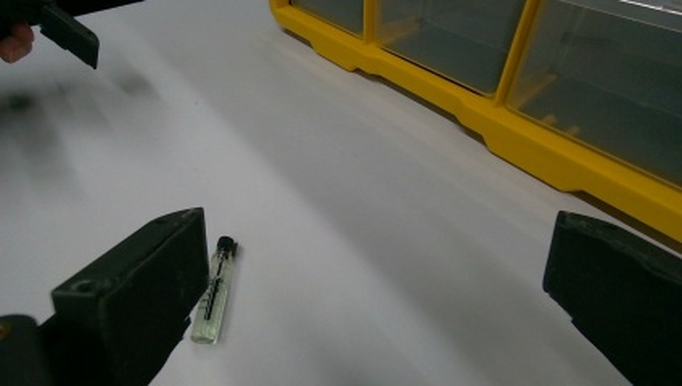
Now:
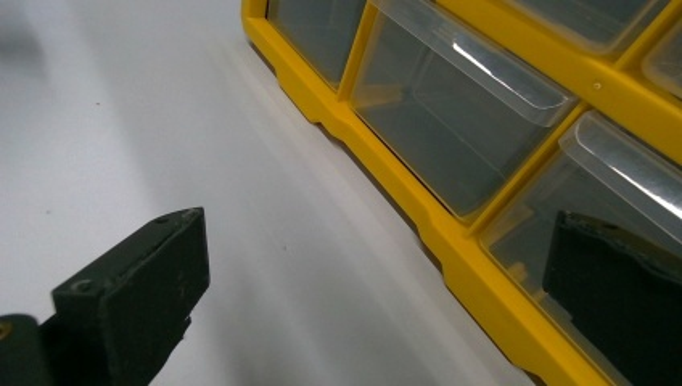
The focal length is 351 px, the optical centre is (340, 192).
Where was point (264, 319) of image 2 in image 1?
[355, 199]
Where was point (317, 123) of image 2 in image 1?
[355, 69]
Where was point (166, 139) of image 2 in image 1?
[249, 112]
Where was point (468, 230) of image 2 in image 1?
[495, 100]
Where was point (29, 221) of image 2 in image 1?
[186, 178]
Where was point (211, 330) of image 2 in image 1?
[321, 211]
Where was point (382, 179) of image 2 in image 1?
[417, 91]
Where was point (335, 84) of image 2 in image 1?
[359, 32]
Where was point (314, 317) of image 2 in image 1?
[390, 191]
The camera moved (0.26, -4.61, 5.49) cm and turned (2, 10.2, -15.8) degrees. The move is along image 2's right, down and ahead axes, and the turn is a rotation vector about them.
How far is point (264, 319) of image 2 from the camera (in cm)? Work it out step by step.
Same point in image 1: (355, 199)
Lens distortion: small
Without the rotation = (355, 199) rotated by (-2, -10.2, 15.8) degrees = (289, 206)
Disparity in y = 206 - 319 = -113 px
Pixels from centre = 206 - 192 = 14 px
Depth = (focal length * move down - pixels from centre * move ahead) / disparity = (351 * (-4.61) - 14 * 5.49) / (-113) = (-1618.11 - 76.86) / (-113) = -1694.97 / (-113) = 15.0 cm
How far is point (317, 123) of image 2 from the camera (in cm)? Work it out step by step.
Same point in image 1: (355, 69)
Lens distortion: small
Without the rotation = (355, 69) rotated by (-2, -10.2, 15.8) degrees = (324, 83)
Disparity in y = 83 - 123 = -40 px
Pixels from centre = 83 - 192 = -109 px
Depth = (focal length * move down - pixels from centre * move ahead) / disparity = (351 * (-4.61) - (-109) * 5.49) / (-40) = (-1618.11 - (-598.41)) / (-40) = -1019.7 / (-40) = 25.5 cm
